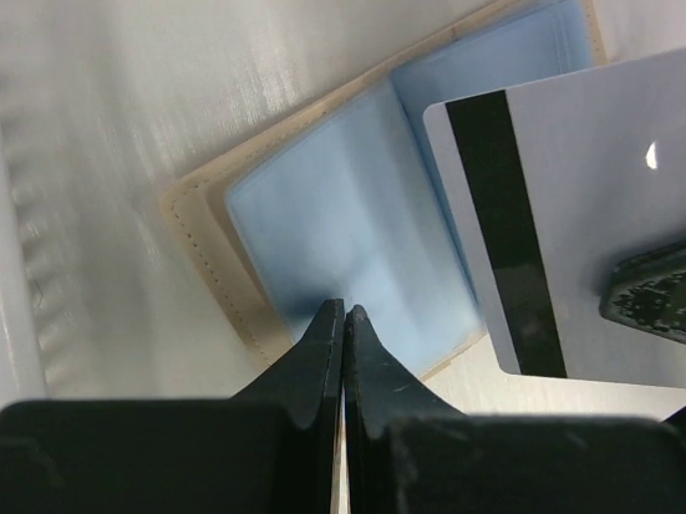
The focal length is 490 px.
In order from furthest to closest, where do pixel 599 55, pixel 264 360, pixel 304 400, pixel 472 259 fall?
pixel 599 55
pixel 264 360
pixel 472 259
pixel 304 400

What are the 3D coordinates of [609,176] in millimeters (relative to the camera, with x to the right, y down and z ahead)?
(54, -16, 97)

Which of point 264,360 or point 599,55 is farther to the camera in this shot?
point 599,55

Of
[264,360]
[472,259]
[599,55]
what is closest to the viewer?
[472,259]

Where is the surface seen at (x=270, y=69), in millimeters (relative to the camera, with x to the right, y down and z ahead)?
(-20, -51, 131)

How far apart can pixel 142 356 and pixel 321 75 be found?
0.305ft

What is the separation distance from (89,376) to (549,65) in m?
0.168

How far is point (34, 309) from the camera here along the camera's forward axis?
11.9 cm

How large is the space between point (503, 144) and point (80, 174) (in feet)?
0.326

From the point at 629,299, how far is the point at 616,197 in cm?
2.4

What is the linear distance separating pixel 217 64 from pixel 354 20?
4.1 cm

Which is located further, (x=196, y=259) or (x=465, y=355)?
(x=465, y=355)

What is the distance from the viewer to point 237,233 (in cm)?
13.4

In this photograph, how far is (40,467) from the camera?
0.101 feet

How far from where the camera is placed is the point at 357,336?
0.114m

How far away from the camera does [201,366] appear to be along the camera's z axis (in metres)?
0.141

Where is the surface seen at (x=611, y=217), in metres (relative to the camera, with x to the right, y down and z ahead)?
(0.057, -0.008, 0.102)

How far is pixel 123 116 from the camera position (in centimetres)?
11.9

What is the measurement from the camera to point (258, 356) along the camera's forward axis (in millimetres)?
146

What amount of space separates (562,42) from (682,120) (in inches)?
3.39

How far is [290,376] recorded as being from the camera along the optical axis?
0.089 m

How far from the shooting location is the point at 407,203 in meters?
0.151

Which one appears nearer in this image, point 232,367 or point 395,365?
point 395,365
